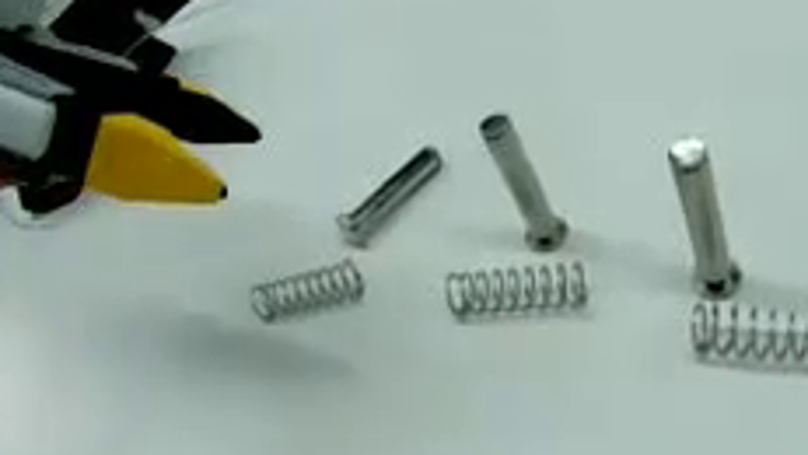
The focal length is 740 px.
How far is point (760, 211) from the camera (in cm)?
25.4
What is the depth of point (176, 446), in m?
0.291
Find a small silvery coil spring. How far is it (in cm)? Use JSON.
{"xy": [557, 285], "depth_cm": 26.0}
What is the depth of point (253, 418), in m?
0.285
